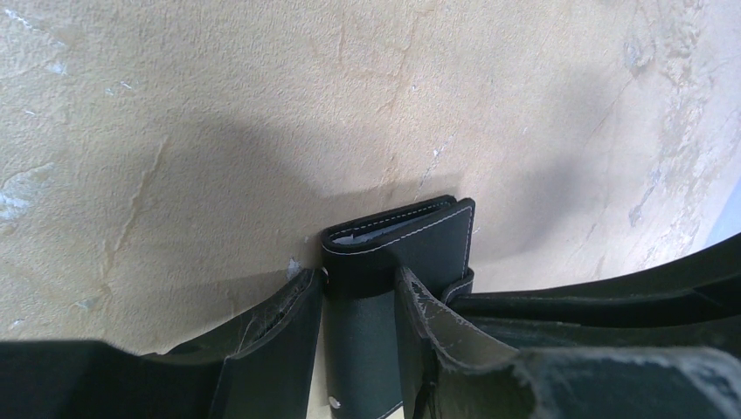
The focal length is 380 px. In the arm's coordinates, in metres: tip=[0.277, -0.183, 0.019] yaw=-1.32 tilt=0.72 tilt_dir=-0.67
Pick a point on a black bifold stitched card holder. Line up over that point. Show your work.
Black bifold stitched card holder: at (415, 236)
Spot straight below the gripper: (356, 276)
Error right in the image ≈ 0.025 m
Error up in the image ≈ 0.013 m
Image right, in the arm's axes = (cos(yaw), sin(yaw)) = (cos(-1.32), sin(-1.32)) = (0.248, -0.969)
Image up, in the arm's axes = (-sin(yaw), cos(yaw)) = (0.969, 0.248)
Move = error right × image right + error up × image up = 0.025 × (0.248, -0.969) + 0.013 × (0.969, 0.248) = (0.019, -0.021) m
Goal = tip + move = (0.277, -0.183) + (0.019, -0.021) = (0.296, -0.204) m
Length of the move = √(0.019² + (-0.021)²) = 0.028 m
Lined up before the move (within 0.02 m)? 0.028 ≥ 0.02, so no
